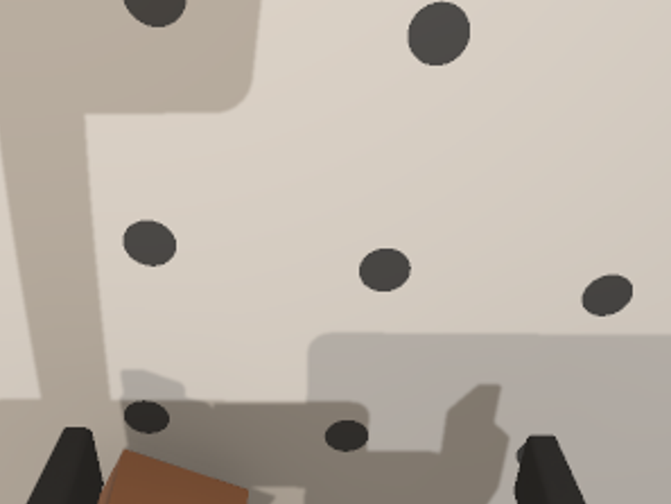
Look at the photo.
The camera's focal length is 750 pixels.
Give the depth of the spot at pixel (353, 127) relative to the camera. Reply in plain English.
Estimated at 13.7 centimetres.
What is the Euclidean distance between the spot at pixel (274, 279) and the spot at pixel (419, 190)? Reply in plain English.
That's roughly 3.5 centimetres.
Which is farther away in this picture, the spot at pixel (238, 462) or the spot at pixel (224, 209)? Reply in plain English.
My answer is the spot at pixel (238, 462).
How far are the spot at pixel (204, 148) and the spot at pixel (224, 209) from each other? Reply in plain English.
roughly 1.3 centimetres
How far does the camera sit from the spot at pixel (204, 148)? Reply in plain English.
Roughly 13.8 centimetres from the viewpoint.
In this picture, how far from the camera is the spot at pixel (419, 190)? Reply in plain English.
Somewhere near 14.4 centimetres.
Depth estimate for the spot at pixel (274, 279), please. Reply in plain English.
It's 15.3 centimetres away.
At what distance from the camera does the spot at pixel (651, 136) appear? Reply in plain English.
I'd say 14.0 centimetres.
